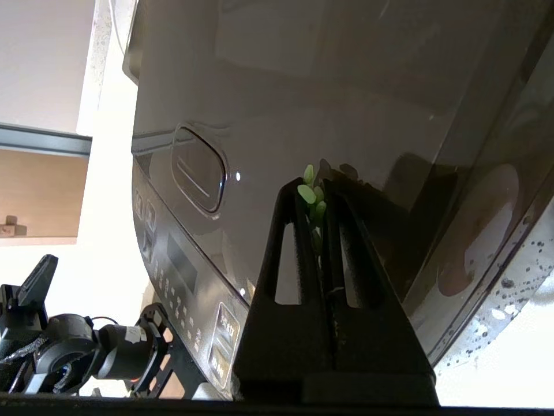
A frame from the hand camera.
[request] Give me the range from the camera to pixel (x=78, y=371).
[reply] The camera sees pixel (x=78, y=371) at a depth of 0.544 m.
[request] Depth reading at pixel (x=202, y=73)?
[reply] Pixel (x=202, y=73) appears at a camera distance of 0.203 m.
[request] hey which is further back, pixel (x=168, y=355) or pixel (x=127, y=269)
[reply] From the camera's viewpoint, the farther of pixel (x=168, y=355) and pixel (x=127, y=269) is pixel (x=127, y=269).
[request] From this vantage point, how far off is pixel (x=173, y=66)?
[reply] Seen from the camera, pixel (x=173, y=66) lies at a depth of 0.226 m.
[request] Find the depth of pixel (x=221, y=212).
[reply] Pixel (x=221, y=212) sits 0.199 m from the camera.
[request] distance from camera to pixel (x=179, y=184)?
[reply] The depth of pixel (x=179, y=184) is 0.234 m.
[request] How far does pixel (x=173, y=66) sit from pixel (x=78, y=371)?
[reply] The distance of pixel (x=78, y=371) from pixel (x=173, y=66) is about 0.509 m.
